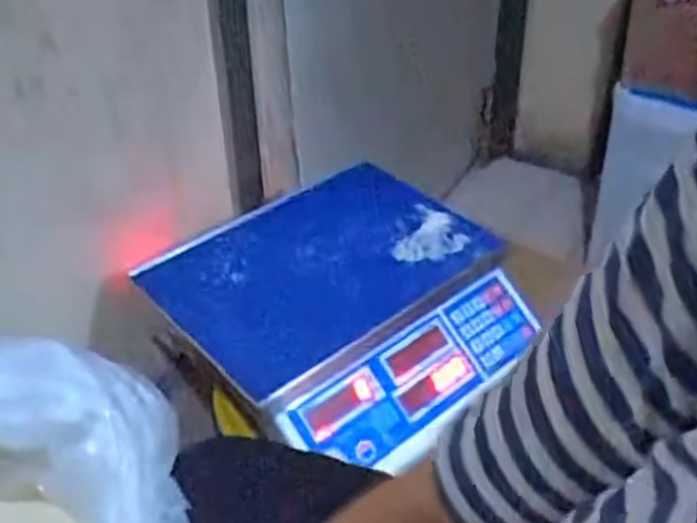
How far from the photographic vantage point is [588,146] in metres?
1.52

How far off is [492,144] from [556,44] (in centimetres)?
20.5

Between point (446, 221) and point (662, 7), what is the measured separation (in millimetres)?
523

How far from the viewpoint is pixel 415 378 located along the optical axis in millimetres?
670

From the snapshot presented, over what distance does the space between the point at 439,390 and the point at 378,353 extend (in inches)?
2.55

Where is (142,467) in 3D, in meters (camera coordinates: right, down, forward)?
(-0.144, 0.144, 0.538)

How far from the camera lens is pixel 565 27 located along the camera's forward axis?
1.19 m

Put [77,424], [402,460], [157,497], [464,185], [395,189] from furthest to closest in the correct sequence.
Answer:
[464,185]
[395,189]
[402,460]
[77,424]
[157,497]

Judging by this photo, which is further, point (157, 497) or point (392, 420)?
point (392, 420)

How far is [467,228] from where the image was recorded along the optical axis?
2.507 feet

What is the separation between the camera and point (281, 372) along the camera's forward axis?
71.6 centimetres

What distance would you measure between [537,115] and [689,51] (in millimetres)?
302

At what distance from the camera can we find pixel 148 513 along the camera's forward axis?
0.52 metres

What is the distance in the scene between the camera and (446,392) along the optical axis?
674 millimetres

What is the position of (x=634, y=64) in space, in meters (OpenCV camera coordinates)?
(0.408, -0.281, 1.065)

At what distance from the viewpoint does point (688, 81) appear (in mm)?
1128

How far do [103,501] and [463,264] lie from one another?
37.3 cm

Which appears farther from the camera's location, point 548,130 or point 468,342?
point 548,130

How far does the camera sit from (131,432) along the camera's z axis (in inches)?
21.87

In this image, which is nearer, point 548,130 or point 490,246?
point 490,246

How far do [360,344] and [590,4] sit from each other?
83.7 cm

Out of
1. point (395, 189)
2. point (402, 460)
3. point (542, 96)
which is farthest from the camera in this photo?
point (542, 96)

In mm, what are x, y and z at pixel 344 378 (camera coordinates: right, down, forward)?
(-3, 100, 648)
